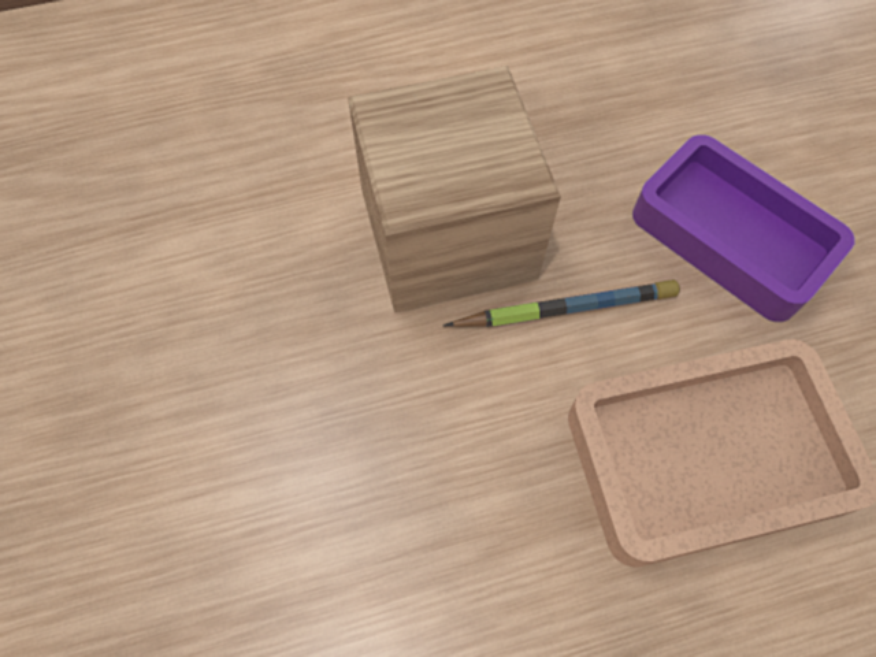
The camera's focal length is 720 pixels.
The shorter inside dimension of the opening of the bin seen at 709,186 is 3.4 cm.
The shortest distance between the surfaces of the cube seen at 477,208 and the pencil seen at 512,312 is 0.9 cm.
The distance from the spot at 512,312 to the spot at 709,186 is 10.3 cm.
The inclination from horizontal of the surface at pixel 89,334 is 0°.
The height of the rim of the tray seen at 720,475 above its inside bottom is 0.9 cm.
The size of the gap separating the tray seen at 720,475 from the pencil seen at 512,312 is 3.0 cm.
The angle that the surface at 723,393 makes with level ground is 0°.
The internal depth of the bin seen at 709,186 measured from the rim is 1.1 cm.
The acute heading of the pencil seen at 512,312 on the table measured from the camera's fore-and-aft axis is 79°.
